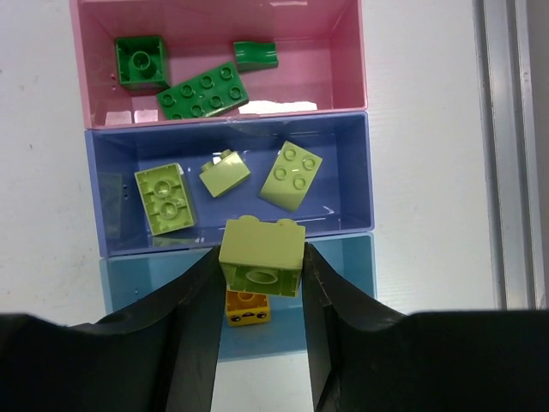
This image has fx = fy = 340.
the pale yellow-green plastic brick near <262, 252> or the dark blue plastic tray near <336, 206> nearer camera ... pale yellow-green plastic brick
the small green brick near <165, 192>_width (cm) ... 3.4
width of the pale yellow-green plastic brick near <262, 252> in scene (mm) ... 31
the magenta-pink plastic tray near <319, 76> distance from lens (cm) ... 26.9
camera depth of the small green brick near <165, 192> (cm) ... 25.1
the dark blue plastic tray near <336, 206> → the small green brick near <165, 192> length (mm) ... 135
